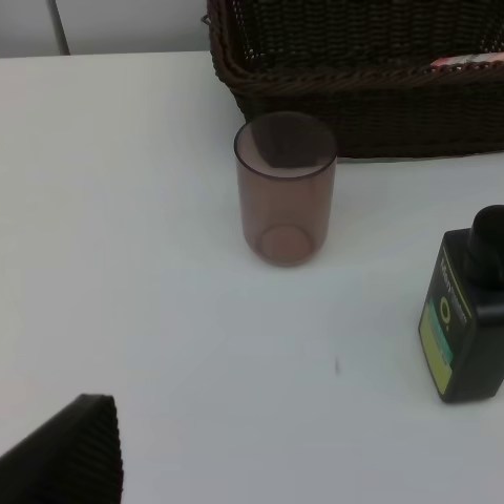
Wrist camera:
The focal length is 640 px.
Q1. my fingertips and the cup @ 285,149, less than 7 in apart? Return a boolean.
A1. False

